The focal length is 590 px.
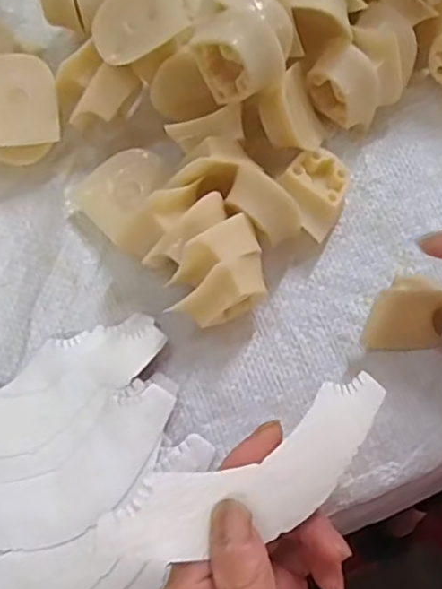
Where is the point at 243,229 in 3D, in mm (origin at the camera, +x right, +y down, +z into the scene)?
(11, -29, 274)

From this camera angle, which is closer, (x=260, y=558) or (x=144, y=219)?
(x=260, y=558)

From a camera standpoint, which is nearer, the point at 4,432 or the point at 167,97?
the point at 4,432

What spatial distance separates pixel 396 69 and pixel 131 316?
0.602ft

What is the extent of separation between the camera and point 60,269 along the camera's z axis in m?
0.31

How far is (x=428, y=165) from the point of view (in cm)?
31.8

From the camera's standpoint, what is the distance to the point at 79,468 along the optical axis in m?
0.27

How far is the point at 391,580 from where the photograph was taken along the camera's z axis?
75.7 centimetres

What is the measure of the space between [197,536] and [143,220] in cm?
13.8

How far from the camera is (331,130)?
12.78 inches

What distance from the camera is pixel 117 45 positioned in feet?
0.97

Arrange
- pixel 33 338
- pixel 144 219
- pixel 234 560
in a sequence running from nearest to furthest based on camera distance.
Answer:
1. pixel 234 560
2. pixel 144 219
3. pixel 33 338

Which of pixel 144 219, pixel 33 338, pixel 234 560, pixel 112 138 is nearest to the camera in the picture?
pixel 234 560

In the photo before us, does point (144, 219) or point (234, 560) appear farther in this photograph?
point (144, 219)

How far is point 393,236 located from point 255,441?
0.492 ft

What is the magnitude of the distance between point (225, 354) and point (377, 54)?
0.17 meters

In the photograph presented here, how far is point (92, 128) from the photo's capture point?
34.5 cm

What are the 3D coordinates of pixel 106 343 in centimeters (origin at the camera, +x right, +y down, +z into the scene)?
(-5.4, 2.5, 29.6)

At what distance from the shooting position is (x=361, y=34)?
0.961 feet

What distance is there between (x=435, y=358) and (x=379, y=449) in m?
0.05

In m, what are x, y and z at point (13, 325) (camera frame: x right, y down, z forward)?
(-0.102, 0.017, 0.308)

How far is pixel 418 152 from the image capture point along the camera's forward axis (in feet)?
1.05

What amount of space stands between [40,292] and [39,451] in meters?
0.08
